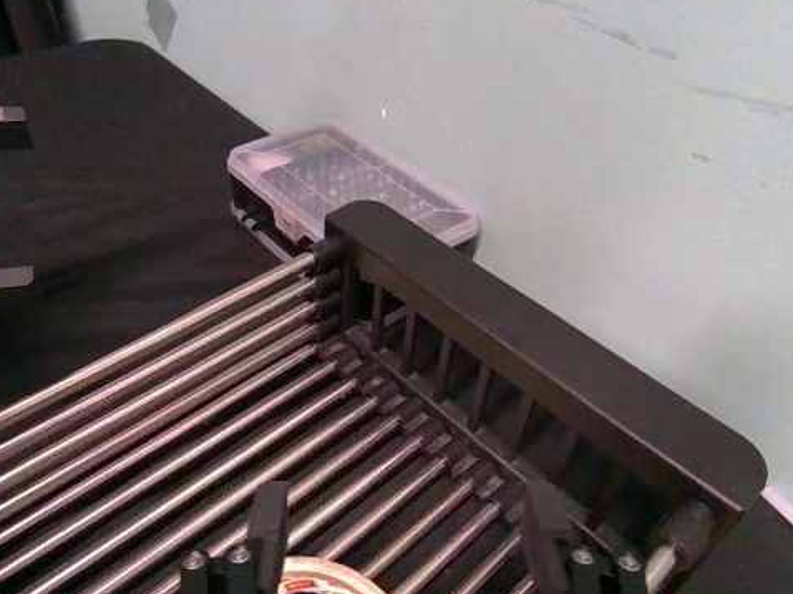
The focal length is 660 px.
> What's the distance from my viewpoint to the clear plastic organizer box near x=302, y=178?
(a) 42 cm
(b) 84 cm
a
